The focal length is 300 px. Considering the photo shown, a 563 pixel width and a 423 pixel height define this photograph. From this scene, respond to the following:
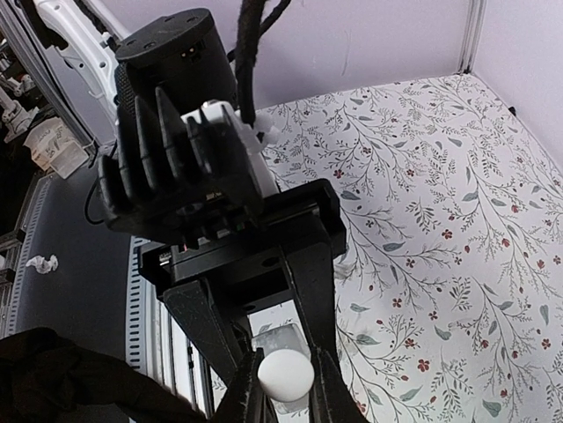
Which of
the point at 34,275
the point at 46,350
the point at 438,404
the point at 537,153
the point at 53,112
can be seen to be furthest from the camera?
the point at 53,112

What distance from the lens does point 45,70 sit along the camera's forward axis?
1.535 feet

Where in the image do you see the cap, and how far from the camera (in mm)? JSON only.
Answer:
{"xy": [287, 376], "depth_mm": 72}

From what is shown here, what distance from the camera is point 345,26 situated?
567 mm

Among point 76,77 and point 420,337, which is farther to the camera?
point 76,77

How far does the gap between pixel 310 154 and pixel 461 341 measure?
0.397 meters

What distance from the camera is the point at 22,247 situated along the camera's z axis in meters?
0.550

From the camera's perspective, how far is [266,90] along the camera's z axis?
2.209 ft

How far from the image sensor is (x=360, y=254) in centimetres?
42.0

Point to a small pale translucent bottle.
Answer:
(279, 337)

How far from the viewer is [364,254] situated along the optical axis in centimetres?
41.9

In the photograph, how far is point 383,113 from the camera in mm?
576

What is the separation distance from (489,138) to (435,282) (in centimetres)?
34.2

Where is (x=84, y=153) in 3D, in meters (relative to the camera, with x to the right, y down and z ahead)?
(-0.517, -0.147, 0.658)

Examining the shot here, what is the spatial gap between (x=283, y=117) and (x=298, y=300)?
21.47 inches

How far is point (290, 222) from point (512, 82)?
726 millimetres

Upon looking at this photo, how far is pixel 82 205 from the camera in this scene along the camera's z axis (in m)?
0.578

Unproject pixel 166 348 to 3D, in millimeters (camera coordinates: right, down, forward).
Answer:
(-169, 201, 383)

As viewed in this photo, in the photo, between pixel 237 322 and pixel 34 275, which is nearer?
pixel 237 322
